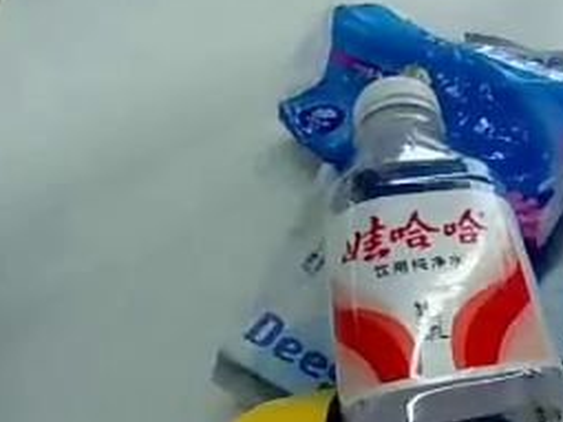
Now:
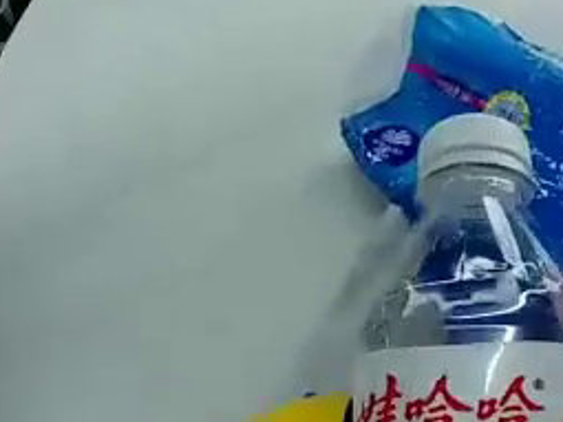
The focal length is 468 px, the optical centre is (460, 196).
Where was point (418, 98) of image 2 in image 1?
[340, 81]
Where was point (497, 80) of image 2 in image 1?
[404, 60]
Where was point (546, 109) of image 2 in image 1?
[445, 75]
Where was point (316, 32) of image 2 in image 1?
[249, 45]
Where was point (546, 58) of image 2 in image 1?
[442, 37]
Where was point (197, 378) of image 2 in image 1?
[168, 330]
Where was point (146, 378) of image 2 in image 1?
[122, 339]
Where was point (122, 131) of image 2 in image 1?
[82, 142]
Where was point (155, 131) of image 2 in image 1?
[113, 138]
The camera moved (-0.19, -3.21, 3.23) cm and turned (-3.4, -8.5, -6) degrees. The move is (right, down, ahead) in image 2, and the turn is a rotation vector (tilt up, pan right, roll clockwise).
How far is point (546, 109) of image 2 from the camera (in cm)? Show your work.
Same point in image 1: (445, 75)
Lens distortion: small
Without the rotation = (445, 75) rotated by (3.4, 8.5, 6) degrees = (530, 46)
Shift in y = 46 - 109 = -63 px
Pixels from centre = 46 - 196 = -150 px
Depth = (focal length * move down - pixels from centre * move ahead) / shift = (468 * (-3.21) - (-150) * 3.23) / (-63) = (-1502.28 - (-484.5)) / (-63) = -1017.78 / (-63) = 16.2 cm
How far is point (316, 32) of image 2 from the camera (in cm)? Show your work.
Same point in image 1: (249, 45)
Lens distortion: too large to triangulate
Depth: about 25.4 cm
